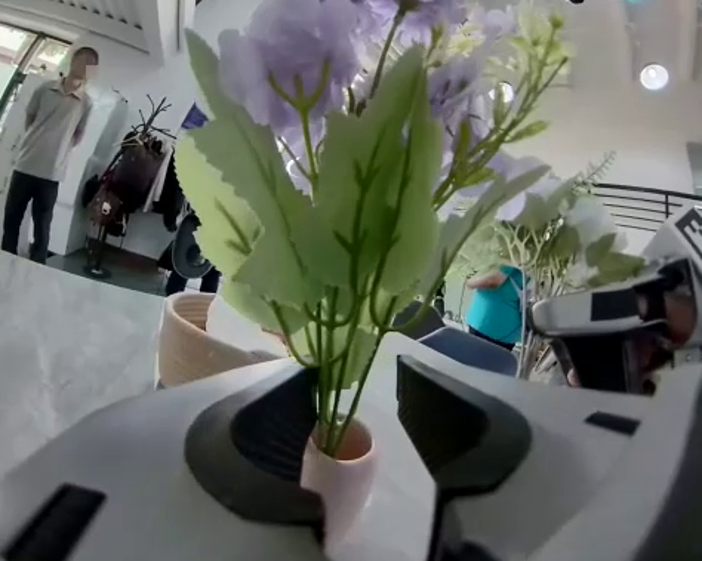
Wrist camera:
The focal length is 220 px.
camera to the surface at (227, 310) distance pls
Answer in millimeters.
Around 257 millimeters.
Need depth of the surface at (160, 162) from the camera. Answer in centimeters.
Around 161.5 centimeters.
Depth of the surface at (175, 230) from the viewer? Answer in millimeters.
Around 2159 millimeters.
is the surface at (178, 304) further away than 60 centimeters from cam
No.
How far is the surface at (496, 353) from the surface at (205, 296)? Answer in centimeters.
Around 80.4 centimeters.
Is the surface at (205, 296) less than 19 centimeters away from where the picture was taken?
No.
